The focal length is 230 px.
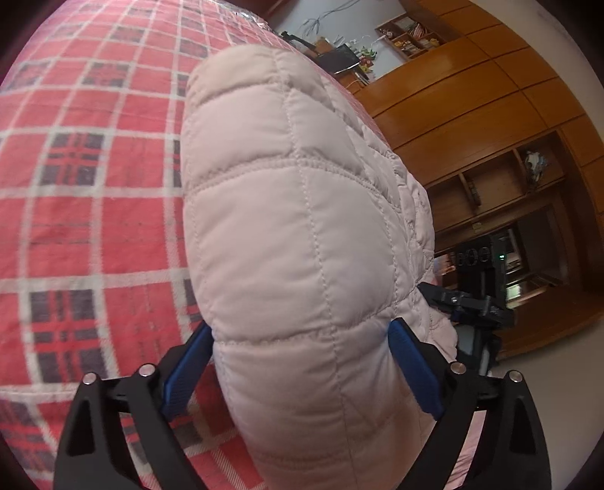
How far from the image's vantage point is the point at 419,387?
0.076 m

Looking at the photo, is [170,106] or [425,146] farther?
[425,146]

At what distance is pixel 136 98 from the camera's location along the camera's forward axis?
0.109m

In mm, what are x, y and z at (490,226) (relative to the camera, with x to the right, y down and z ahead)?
(1540, -240, 1420)

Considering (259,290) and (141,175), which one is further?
(141,175)

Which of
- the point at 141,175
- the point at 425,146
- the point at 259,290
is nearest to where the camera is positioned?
the point at 259,290

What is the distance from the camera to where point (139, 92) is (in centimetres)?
11.2

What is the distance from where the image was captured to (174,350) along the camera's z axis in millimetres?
82

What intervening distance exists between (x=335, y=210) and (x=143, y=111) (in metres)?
0.156

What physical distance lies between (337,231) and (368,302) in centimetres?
3.5

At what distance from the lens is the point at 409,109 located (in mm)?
1379

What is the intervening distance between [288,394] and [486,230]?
2.073 metres

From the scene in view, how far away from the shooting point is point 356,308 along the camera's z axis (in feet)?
0.312

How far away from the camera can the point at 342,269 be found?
0.307 ft

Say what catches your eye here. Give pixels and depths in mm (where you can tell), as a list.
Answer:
- red plaid cover (75, 188)
- pale quilted puffer jacket (282, 188): 90 mm

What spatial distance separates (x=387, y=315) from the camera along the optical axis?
113mm

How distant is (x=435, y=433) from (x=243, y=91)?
16.2cm

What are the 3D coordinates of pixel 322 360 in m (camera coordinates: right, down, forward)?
(0.008, 0.041, 0.084)
